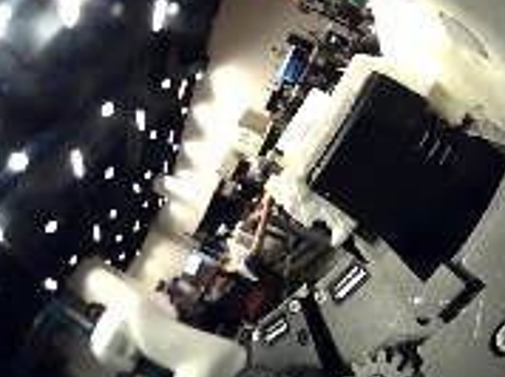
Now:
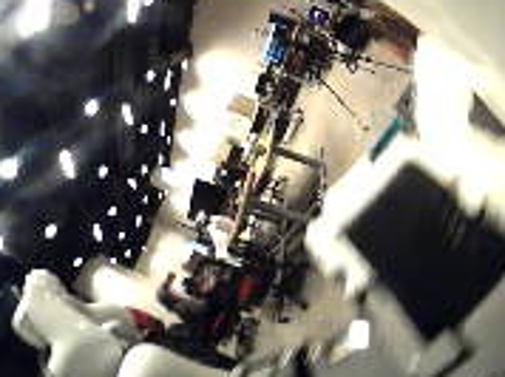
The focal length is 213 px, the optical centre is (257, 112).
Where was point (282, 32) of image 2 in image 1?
[300, 54]
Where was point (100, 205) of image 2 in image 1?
[102, 206]
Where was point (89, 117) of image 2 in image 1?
[104, 117]
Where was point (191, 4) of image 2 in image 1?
[210, 19]
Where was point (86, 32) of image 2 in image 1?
[111, 32]
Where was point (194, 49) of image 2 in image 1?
[210, 62]
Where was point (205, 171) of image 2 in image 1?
[209, 182]
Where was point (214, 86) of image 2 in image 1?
[226, 100]
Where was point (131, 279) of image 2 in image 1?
[125, 282]
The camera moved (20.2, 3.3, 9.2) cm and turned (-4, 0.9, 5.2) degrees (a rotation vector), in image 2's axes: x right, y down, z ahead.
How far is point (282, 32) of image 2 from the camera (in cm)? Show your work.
Match in image 1: (300, 54)
Lens distortion: small
Without the rotation = (300, 54) rotated by (4, -0.9, -5.2) degrees = (291, 34)
Parallax in x = 291 - 282 = 9 px, too small to triangulate
Depth ≈ 423.0 cm
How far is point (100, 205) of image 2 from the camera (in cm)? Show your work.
Match in image 1: (102, 206)
Lens distortion: too large to triangulate
Depth ≈ 419.6 cm
